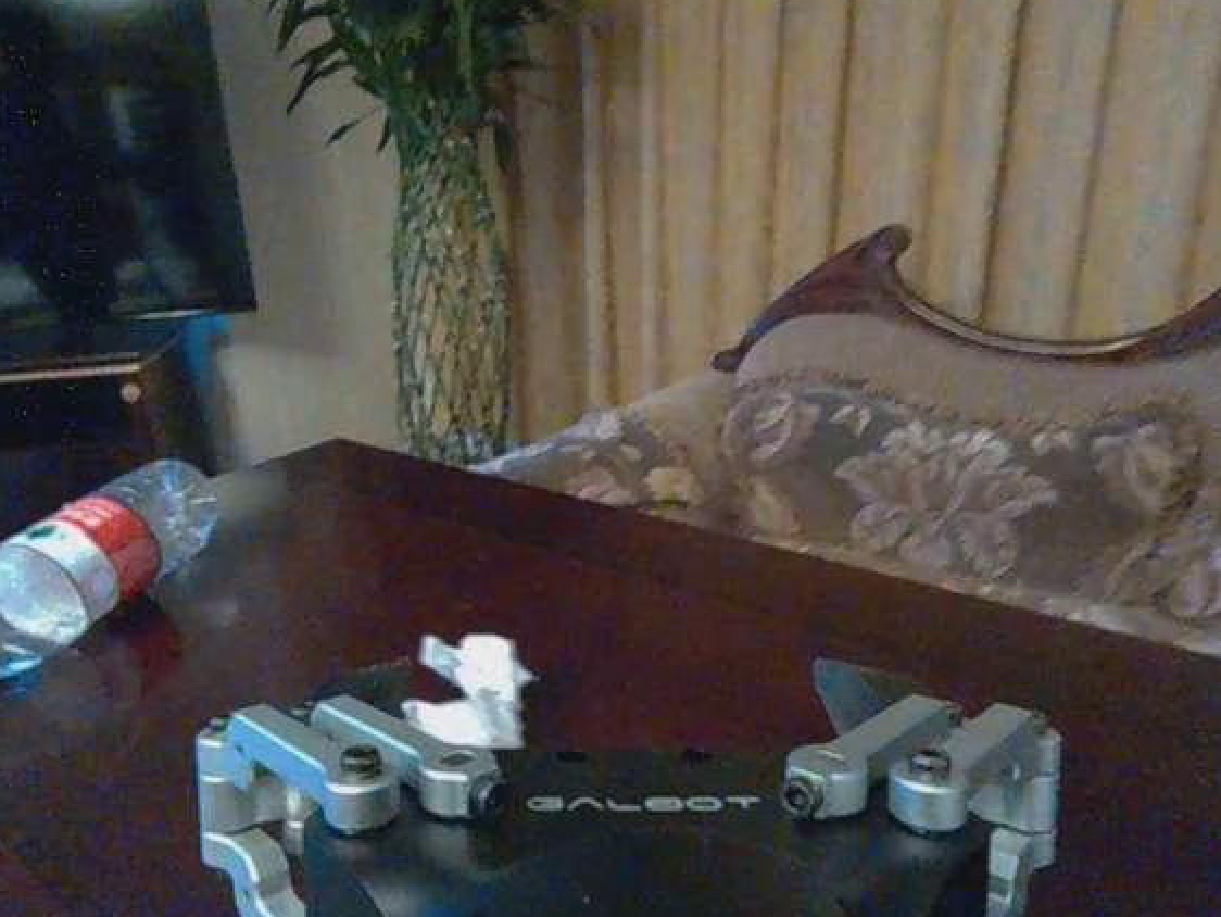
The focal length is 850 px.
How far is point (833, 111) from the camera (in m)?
2.017
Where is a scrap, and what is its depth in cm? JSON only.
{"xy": [468, 685], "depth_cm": 34.5}
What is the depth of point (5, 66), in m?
1.915
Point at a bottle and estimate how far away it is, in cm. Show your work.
Pixel: (38, 579)
Endpoints: (8, 538), (68, 646)
Size in the image = √((68 − 8)² + (646 − 538)²) = 124 px
Actual size ≈ 6.3 cm
Depth = focal length × actual size ÷ size in the image = 850 × 6.3 ÷ 124 = 43.2 cm
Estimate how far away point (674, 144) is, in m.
2.288
